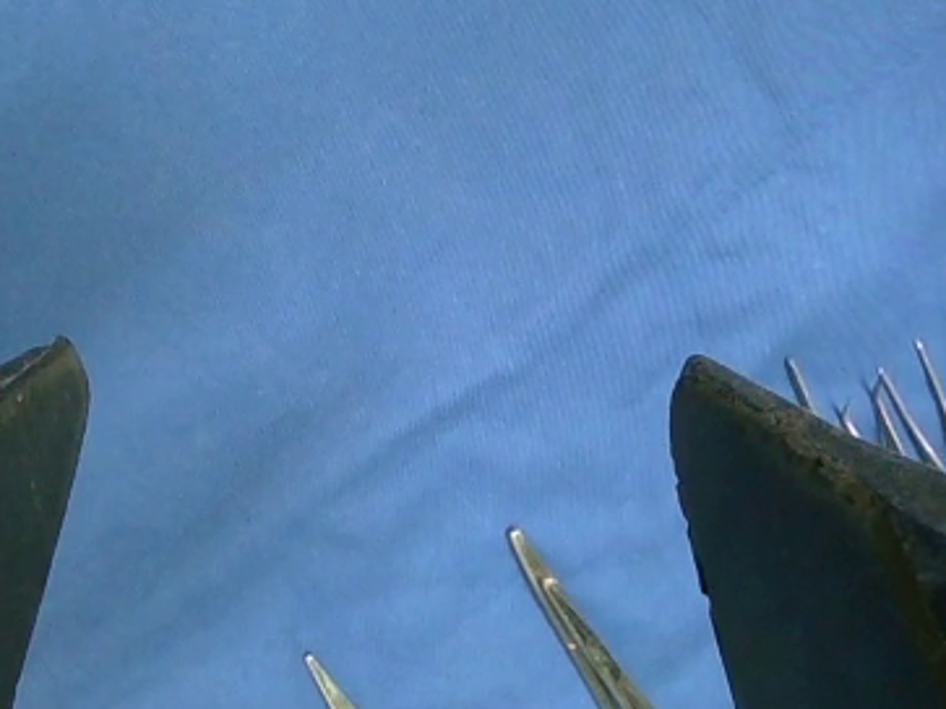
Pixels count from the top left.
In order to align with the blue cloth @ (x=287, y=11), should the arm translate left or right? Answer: left
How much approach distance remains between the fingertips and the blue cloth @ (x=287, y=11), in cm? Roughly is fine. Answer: 11
